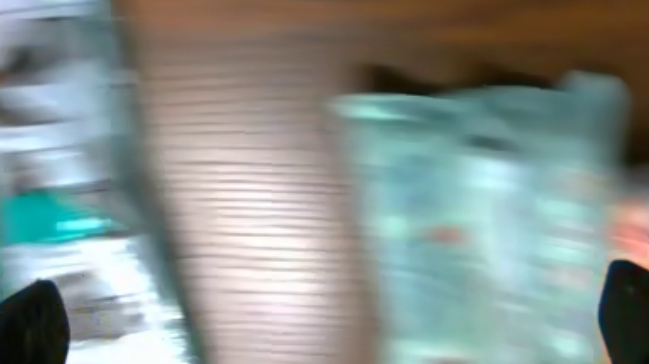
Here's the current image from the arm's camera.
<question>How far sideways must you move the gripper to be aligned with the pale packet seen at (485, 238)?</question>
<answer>Right by 6.1 cm.</answer>
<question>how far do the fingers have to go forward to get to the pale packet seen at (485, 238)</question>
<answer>Approx. 9.3 cm.</answer>
